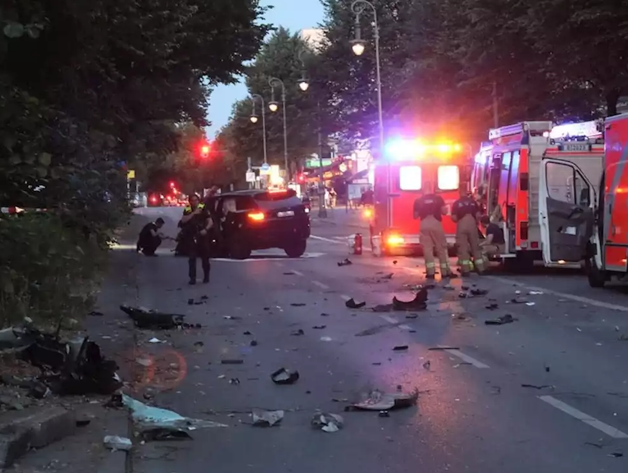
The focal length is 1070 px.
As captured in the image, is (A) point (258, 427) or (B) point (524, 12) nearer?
(A) point (258, 427)

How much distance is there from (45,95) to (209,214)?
45.8 ft

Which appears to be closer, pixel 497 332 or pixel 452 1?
pixel 497 332

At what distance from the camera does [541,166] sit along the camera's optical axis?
2092 centimetres

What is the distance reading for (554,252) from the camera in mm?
20106

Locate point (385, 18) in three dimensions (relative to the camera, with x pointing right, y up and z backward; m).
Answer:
(3.72, 11.34, -55.54)

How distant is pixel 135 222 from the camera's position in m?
62.3

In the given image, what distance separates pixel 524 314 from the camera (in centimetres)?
1552

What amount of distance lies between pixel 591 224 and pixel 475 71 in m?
12.9

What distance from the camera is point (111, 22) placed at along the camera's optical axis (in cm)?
898

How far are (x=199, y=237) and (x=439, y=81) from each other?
18.2m

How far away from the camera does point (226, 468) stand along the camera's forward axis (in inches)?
286

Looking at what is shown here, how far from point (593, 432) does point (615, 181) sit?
11.1 metres

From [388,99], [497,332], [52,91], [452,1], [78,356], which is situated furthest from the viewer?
[388,99]

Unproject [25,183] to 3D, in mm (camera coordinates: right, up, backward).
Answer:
(-1857, 341, -6869)

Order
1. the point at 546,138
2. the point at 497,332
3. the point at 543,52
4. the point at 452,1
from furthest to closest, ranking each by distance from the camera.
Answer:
the point at 452,1, the point at 543,52, the point at 546,138, the point at 497,332

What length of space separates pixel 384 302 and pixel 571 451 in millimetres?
9974

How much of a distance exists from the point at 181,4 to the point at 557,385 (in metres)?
10.3

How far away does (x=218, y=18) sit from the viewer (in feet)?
89.7

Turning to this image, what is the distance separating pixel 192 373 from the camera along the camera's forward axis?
36.5 feet

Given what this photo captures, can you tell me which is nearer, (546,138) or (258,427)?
(258,427)

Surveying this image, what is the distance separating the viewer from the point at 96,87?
1713 centimetres

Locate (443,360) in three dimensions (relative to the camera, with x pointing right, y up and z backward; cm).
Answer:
(141, -135, -1163)
